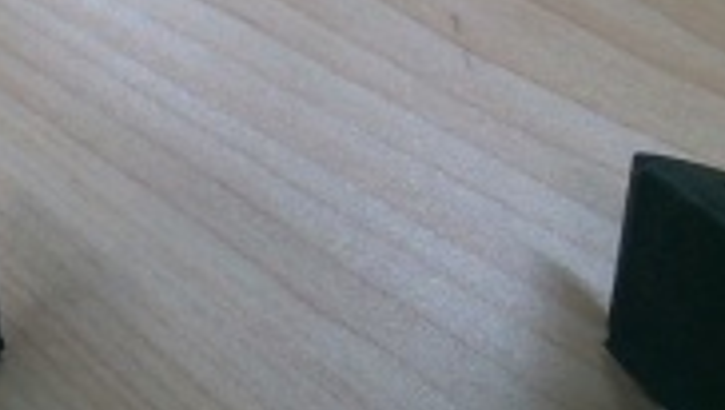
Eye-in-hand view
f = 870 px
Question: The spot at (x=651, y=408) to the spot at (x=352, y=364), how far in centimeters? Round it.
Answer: 4 cm or so.

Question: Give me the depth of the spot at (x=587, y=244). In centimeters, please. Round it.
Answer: It's 12 cm away.

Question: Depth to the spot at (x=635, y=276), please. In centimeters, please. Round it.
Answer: 9 cm, roughly.

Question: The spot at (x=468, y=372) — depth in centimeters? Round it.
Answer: Looks like 11 cm.

